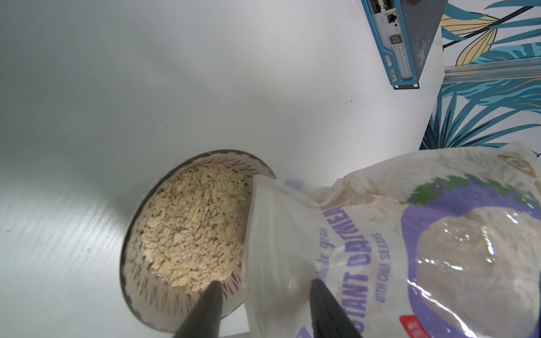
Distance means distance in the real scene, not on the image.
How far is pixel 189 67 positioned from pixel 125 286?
0.137 meters

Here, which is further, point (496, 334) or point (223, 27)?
point (223, 27)

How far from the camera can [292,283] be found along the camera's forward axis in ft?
0.327

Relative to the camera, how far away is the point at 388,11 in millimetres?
288

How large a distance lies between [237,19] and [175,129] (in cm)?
10.0

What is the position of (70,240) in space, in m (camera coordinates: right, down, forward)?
(-0.126, 0.042, 0.127)

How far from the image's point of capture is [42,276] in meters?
0.121

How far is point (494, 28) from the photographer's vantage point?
539 millimetres

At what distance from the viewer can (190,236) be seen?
0.453ft

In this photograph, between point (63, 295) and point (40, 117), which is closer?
point (40, 117)

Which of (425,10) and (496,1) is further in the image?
(496,1)

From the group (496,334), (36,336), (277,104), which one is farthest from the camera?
(277,104)

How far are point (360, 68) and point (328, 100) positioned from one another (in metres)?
0.091

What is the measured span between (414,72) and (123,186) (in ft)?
1.451

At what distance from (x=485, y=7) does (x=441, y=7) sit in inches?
10.33

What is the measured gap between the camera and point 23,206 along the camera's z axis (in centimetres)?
11.0

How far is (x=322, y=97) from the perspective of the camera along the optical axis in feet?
0.887

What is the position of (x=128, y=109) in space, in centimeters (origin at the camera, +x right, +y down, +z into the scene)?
(-9.3, -3.6, 13.4)

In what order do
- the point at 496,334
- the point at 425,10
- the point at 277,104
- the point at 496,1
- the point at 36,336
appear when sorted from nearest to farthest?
the point at 496,334 → the point at 36,336 → the point at 277,104 → the point at 425,10 → the point at 496,1

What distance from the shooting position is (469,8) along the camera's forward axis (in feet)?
1.701

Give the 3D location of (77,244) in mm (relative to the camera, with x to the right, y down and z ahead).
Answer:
(-124, 45, 129)

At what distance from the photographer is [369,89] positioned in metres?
0.353
